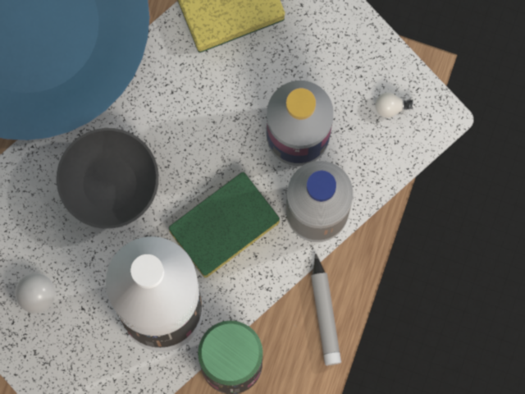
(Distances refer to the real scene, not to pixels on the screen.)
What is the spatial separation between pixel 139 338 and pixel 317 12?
0.425 m

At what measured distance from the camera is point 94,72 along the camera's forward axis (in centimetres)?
227.3

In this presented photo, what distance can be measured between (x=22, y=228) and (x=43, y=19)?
233 mm

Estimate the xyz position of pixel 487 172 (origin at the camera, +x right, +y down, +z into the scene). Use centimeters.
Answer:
(33.3, -3.6, 307.5)

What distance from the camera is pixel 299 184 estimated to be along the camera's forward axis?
2132mm

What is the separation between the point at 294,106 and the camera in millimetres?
2113

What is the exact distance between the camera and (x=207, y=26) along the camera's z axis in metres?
2.263

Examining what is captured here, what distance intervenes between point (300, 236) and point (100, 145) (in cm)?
23.8

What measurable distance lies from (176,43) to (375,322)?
2.839 ft

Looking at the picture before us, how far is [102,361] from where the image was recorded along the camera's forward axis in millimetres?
2227

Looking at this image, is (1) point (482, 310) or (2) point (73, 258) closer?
(2) point (73, 258)

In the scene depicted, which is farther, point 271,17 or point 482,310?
point 482,310

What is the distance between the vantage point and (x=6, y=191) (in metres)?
2.259

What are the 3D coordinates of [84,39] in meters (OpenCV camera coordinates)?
(-0.195, -0.172, 2.284)

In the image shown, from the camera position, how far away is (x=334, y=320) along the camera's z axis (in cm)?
222.3

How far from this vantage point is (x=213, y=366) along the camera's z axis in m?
2.104

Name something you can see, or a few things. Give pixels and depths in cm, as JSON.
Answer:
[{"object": "can", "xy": [230, 357], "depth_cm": 210.6}, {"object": "sponge", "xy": [224, 224], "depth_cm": 222.9}]

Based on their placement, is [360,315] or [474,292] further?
[474,292]
